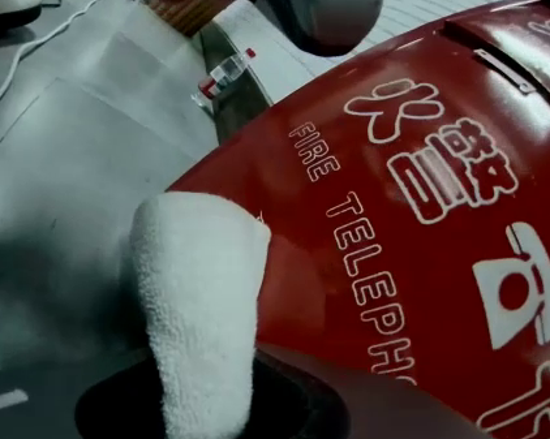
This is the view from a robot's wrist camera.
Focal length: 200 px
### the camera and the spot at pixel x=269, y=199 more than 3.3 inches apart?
yep

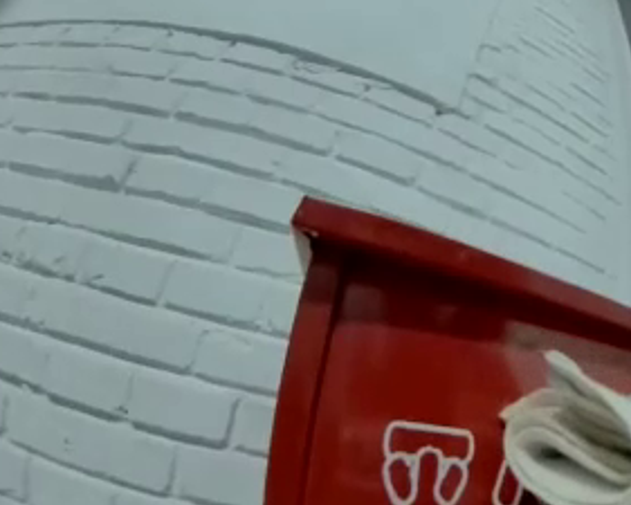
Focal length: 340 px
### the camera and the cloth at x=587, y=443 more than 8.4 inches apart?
nope

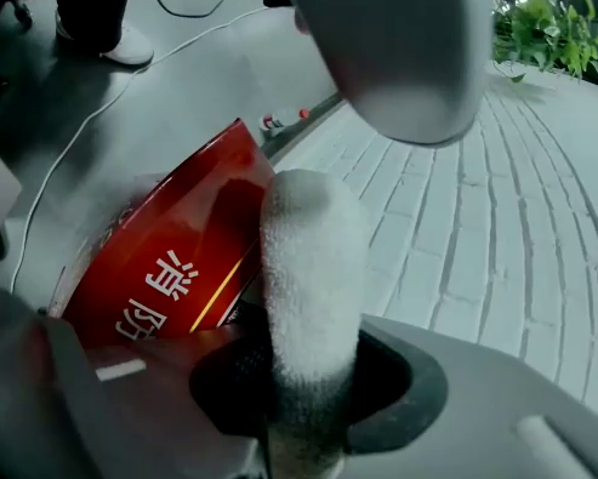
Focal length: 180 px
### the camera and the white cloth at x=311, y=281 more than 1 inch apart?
yep

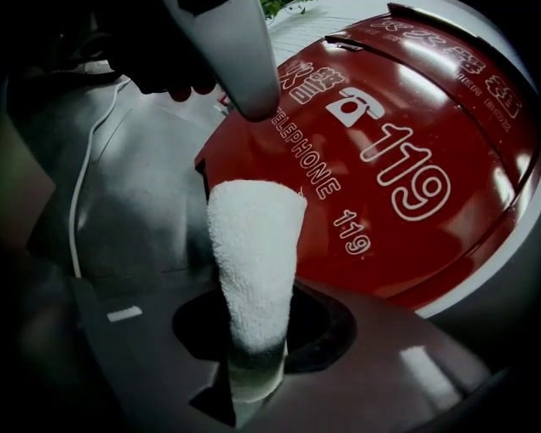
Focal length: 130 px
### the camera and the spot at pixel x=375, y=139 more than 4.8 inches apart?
nope

